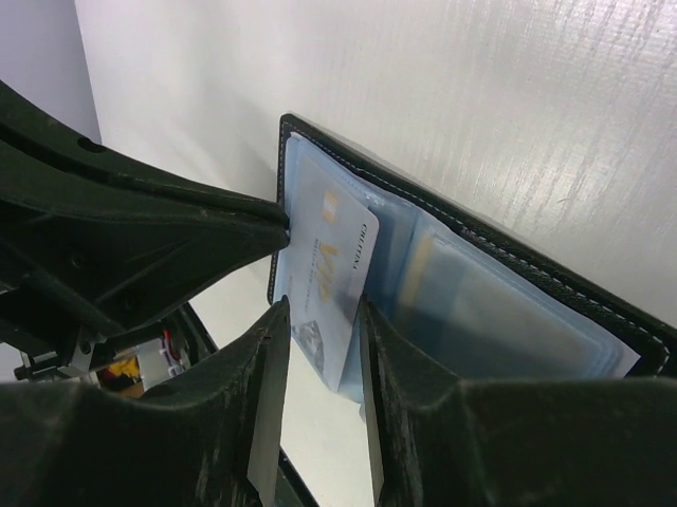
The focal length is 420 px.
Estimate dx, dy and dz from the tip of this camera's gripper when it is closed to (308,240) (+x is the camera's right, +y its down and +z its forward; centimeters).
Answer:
(-0.7, -2.6, 2.1)

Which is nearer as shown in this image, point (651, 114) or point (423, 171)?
point (651, 114)

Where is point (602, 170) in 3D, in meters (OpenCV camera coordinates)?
(0.054, -0.018, 0.086)

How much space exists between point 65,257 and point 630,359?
0.575 ft

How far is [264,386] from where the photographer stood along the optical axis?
0.096m

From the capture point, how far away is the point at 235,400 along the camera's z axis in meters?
0.072

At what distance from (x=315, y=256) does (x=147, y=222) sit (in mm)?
63

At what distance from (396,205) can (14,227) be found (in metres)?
0.123

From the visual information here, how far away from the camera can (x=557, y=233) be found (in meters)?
0.097

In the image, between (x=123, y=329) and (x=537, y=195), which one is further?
(x=123, y=329)

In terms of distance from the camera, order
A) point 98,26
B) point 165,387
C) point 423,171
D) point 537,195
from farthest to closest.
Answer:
1. point 98,26
2. point 423,171
3. point 537,195
4. point 165,387

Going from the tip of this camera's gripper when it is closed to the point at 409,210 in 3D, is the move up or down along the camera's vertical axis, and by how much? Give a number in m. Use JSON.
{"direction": "up", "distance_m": 0.033}

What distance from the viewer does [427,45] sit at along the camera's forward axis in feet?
0.368

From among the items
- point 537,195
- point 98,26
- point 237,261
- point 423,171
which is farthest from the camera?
point 98,26

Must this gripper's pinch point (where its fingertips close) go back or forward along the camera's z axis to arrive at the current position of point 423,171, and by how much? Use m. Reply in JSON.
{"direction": "back", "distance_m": 0.024}

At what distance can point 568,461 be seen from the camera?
0.099ft

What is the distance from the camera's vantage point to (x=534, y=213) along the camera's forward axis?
0.100 metres

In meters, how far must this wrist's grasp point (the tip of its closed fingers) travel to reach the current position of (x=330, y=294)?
0.015

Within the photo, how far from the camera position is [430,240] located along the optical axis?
4.86 inches

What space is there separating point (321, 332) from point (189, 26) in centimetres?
19.2

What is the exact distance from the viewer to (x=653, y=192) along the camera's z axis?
0.080 metres

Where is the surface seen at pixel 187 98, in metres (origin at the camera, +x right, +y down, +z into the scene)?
(-0.100, -0.102, 0.267)

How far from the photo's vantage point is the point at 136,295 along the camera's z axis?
0.581ft

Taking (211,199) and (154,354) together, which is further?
(154,354)

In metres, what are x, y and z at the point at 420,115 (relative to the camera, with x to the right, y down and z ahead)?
(0.023, -0.041, 0.120)

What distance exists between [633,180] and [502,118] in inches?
1.27

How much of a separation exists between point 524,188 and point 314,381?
0.525 ft
